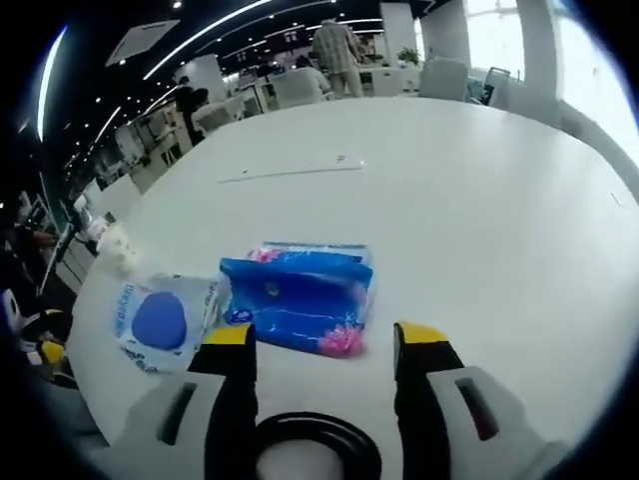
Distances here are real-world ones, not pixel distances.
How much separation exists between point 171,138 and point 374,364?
17.925 ft

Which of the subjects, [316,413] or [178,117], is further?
[178,117]

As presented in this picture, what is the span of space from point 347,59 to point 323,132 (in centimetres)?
207.8

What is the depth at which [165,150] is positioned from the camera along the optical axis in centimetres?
367.4

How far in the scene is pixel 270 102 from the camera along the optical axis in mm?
3144

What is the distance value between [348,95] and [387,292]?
8.341ft

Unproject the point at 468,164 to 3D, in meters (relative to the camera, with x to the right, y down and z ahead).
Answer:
(0.282, -0.140, 0.321)

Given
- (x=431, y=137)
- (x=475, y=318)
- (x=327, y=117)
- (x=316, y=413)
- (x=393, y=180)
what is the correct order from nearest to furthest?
(x=316, y=413), (x=475, y=318), (x=393, y=180), (x=431, y=137), (x=327, y=117)

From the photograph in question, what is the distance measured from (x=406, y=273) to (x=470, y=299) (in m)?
0.077

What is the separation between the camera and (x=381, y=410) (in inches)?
4.90

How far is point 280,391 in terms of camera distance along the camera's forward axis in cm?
15.1

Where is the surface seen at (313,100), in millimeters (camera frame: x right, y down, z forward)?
(-106, -1410, 1858)

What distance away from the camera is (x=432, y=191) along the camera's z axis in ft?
0.941

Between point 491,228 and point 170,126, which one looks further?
point 170,126

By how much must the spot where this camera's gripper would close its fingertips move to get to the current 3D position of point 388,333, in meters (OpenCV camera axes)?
(0.048, 0.033, 0.044)

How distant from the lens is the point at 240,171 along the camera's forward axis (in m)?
0.465

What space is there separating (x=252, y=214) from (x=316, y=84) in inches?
81.31

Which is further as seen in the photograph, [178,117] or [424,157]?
[178,117]

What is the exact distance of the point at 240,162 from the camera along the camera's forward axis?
1.663ft

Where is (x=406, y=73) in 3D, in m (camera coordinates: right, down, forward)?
(1.036, -2.025, 1.883)

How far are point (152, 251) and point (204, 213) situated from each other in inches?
5.83

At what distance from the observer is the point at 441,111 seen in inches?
22.12

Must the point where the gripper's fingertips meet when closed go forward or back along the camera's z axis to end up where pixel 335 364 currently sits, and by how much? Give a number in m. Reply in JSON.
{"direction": "forward", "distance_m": 0.034}

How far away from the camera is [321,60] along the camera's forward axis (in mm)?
1784

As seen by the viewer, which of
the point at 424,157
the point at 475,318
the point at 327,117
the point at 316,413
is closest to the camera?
the point at 316,413

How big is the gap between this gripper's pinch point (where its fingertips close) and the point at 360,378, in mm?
72

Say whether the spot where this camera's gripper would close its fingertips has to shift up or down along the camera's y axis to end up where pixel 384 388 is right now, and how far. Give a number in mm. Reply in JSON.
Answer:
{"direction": "down", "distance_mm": 72}
